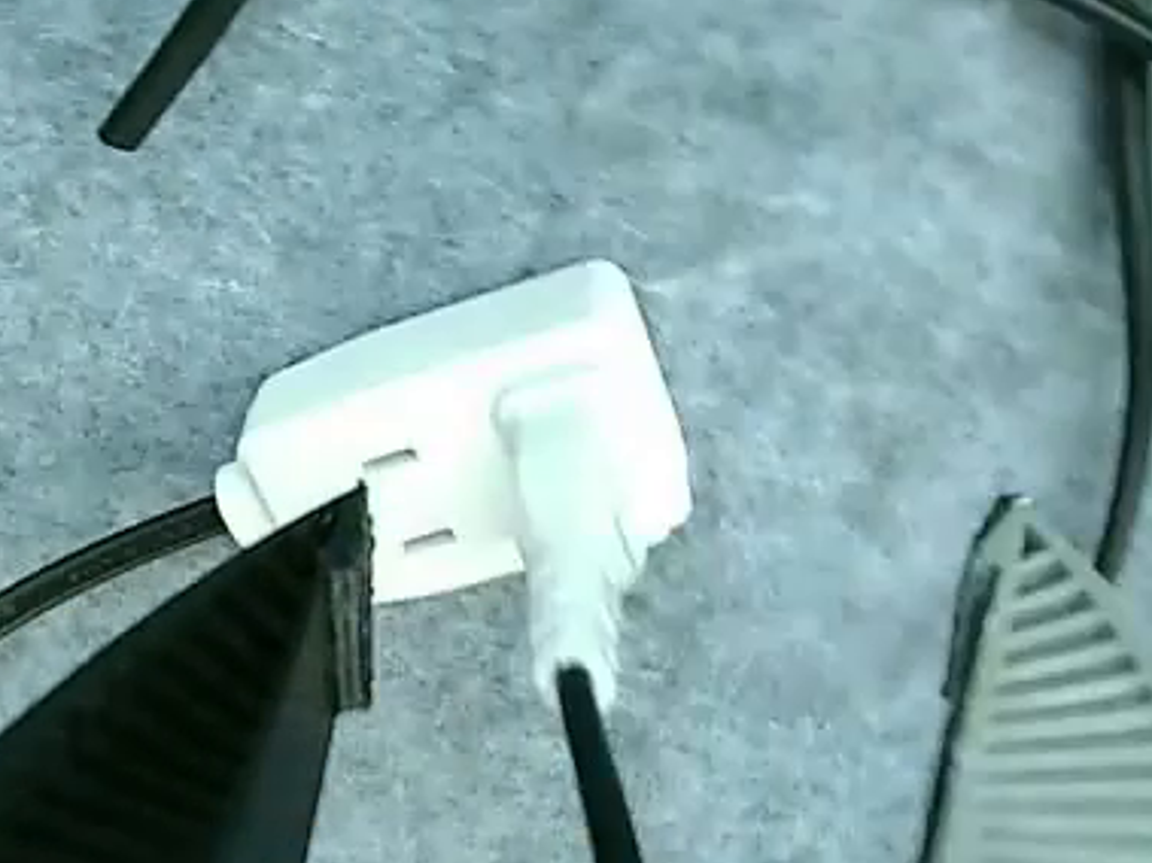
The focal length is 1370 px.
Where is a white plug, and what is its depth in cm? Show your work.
Position in the image: (408, 408)
Endpoints: (403, 324), (485, 578)
Span in pixels = sqrt((485 - 403)^2 + (578 - 324)^2) = 267 px
Real span ≈ 3.4 cm
Distance = focal length * real span / span in pixels = 1370 * 3.4 / 267 = 17.4 cm
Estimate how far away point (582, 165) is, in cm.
16.3
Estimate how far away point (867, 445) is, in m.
0.180
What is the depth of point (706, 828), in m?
0.215
